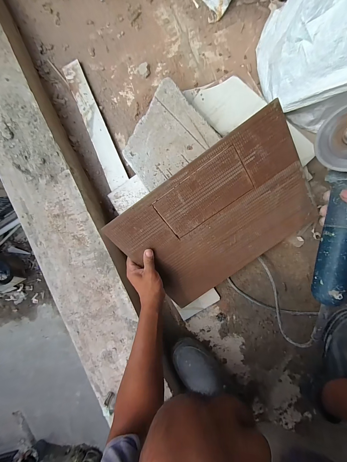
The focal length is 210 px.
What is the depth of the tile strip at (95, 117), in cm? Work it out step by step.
Opposite edges: (68, 63), (120, 185)
Real size ≈ 36.5 cm
Size in the image = √((120 − 68)² + (185 − 63)²) = 133 px
Depth = focal length × real size / size in the image = 210 × 36.5 / 133 = 57.6 cm
